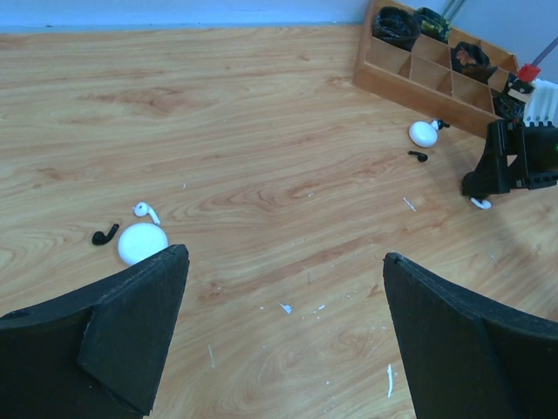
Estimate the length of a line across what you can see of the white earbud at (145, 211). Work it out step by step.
Physical size: about 2.8 cm
Edge pixels: (133, 206), (157, 216)
Size in the image = sqrt((157 - 133)^2 + (216 - 206)^2) = 26 px
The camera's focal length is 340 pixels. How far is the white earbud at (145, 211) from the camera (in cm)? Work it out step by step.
Distance from the camera = focal length * physical size / size in the image = 340 * 2.8 / 26 = 36.6 cm
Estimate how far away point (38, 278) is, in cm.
32.5
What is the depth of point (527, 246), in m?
0.53
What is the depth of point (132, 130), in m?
0.44
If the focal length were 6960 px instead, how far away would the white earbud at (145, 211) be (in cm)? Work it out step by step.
Distance from the camera = focal length * physical size / size in the image = 6960 * 2.8 / 26 = 749.5 cm
